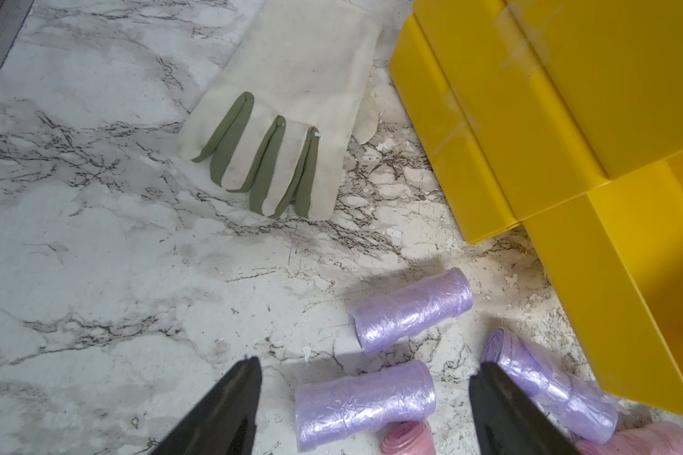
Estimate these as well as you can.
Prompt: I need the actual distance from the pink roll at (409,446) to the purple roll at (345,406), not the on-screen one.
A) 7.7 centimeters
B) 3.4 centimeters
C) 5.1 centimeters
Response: C

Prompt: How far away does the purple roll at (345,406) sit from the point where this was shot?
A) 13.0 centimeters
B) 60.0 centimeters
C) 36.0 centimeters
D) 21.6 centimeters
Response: D

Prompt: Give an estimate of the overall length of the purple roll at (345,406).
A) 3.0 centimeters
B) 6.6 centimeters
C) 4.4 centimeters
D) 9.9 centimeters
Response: D

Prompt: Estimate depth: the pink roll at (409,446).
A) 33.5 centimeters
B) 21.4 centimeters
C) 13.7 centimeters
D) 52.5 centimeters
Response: B

